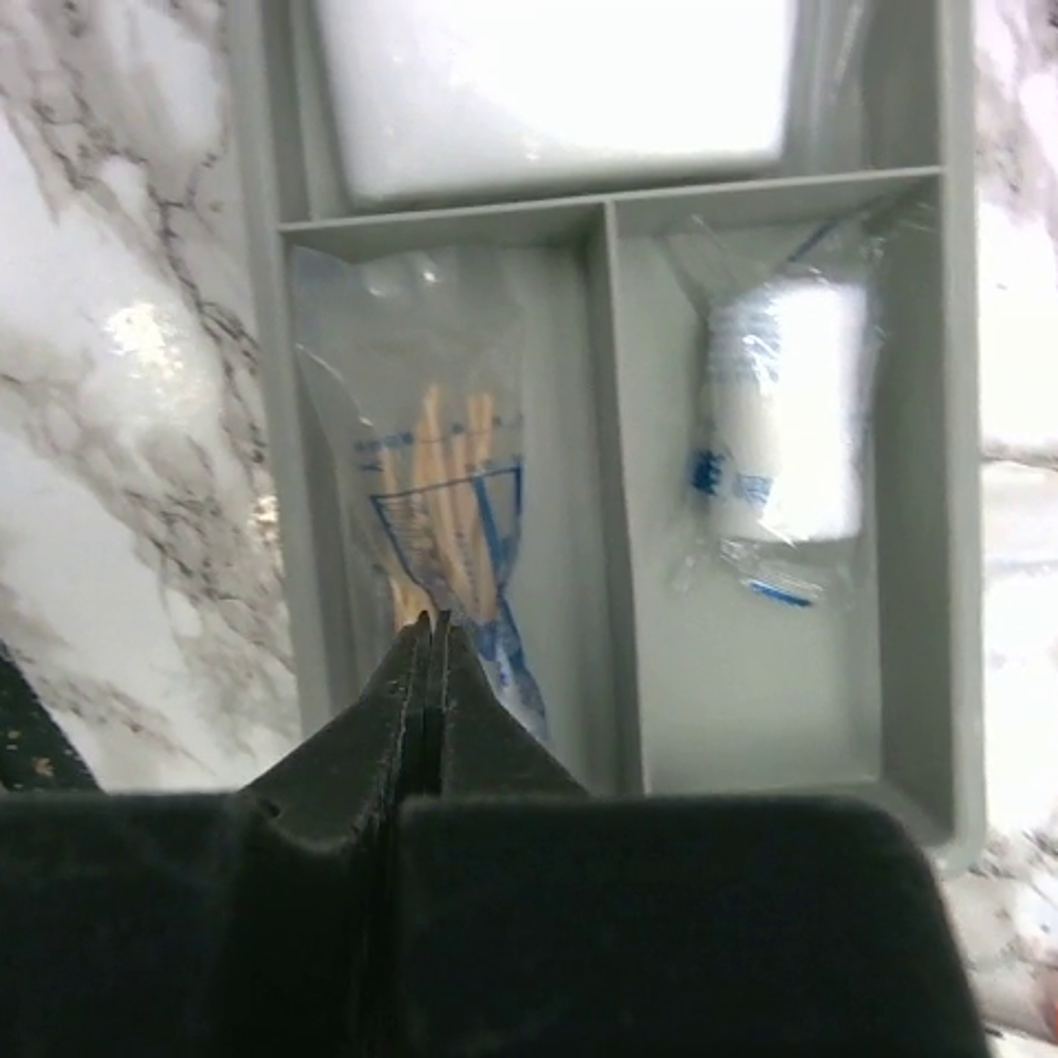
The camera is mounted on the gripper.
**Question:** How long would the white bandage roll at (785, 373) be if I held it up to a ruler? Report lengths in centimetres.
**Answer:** about 5cm

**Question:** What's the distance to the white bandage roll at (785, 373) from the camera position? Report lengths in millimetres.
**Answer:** about 176mm

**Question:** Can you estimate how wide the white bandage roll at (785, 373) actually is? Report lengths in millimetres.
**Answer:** about 31mm

